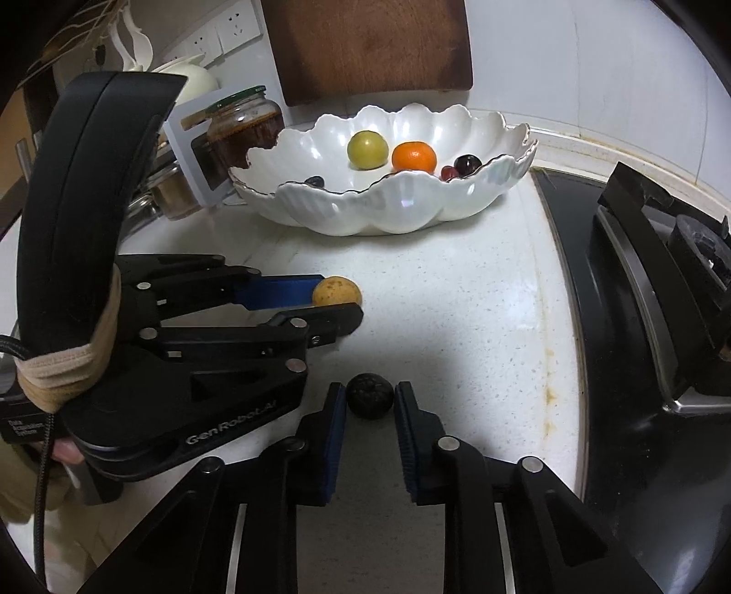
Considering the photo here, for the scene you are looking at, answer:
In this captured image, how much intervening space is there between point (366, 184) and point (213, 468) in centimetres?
27.8

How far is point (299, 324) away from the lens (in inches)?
4.53

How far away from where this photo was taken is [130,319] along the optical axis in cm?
7.4

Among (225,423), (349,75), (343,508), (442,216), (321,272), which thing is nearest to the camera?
(225,423)

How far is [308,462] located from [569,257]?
20.8cm

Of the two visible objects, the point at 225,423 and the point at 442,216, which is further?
the point at 442,216

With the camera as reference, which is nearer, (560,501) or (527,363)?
(560,501)

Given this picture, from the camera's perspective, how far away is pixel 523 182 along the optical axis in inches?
9.85

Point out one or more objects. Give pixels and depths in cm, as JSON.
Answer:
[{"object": "dark wrinkled round fruit", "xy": [370, 395], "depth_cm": 12.0}]

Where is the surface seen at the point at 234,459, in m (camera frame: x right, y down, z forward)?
(-0.069, 0.075, 0.120)

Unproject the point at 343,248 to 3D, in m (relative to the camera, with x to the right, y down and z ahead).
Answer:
(-0.020, -0.051, 0.215)

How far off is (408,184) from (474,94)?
0.940 feet

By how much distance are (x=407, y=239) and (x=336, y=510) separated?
18.4cm

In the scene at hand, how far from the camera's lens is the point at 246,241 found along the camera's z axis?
0.257 m

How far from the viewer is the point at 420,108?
0.296 meters

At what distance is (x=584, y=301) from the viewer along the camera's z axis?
140mm

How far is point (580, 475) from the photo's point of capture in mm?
84

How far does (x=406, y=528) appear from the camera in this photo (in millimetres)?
90
